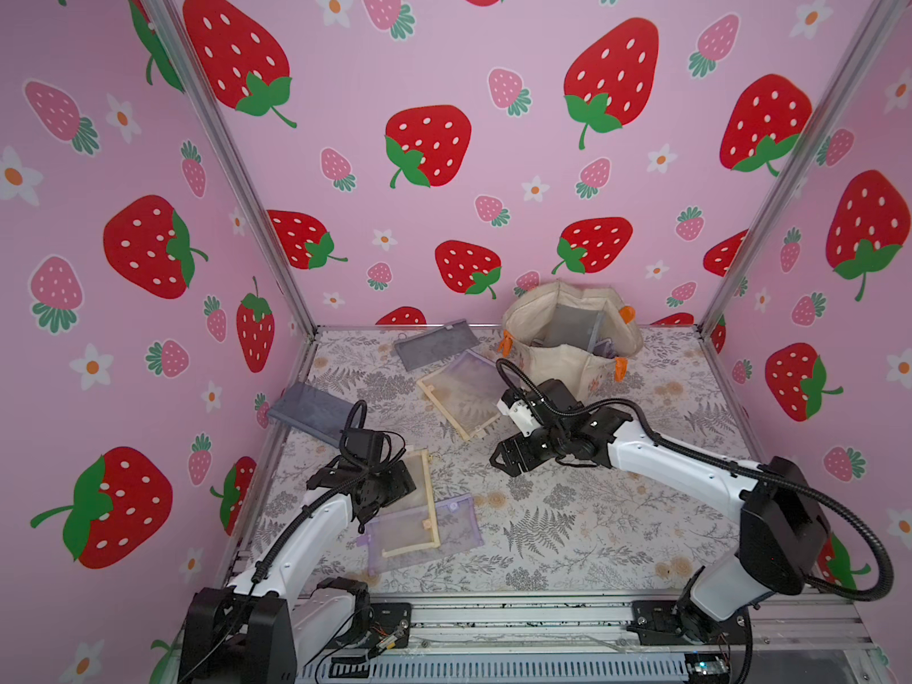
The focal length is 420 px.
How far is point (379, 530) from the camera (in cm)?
86.6
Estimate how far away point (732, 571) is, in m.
0.539
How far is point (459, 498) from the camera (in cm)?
90.7
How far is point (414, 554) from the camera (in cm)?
84.2
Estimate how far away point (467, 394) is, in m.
1.090
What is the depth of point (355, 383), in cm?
111.7
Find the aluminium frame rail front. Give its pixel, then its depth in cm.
(433, 615), 77.9 cm
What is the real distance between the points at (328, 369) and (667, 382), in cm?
92.2
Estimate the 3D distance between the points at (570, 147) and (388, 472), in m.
0.769
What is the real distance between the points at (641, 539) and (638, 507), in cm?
6.9
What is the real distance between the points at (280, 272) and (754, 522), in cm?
111.7
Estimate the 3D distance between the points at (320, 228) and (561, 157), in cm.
59.6
